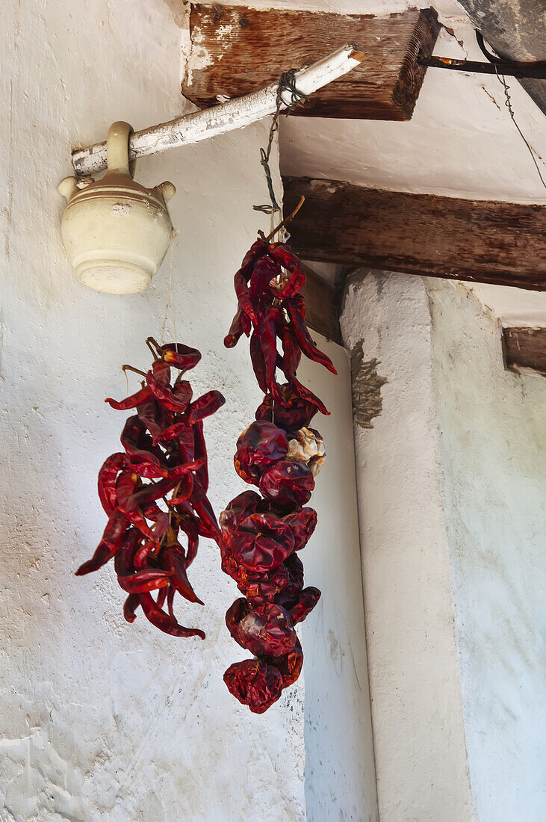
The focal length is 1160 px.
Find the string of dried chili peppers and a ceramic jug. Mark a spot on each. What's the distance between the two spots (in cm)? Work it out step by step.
String of dried chili peppers: at (275, 479), depth: about 153.9 cm
Ceramic jug: at (116, 223), depth: about 165.9 cm
Difference in the image plane: about 42.4 cm
Depth difference = 165.9 - 153.9 = 12.0 cm
Total distance = sqrt(difference in the image plane^2 + depth difference^2) = sqrt(42.4^2 + 12.0^2) = 44.1 cm
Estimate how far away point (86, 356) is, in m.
1.760
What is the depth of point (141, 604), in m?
1.613
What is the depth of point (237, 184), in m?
2.213
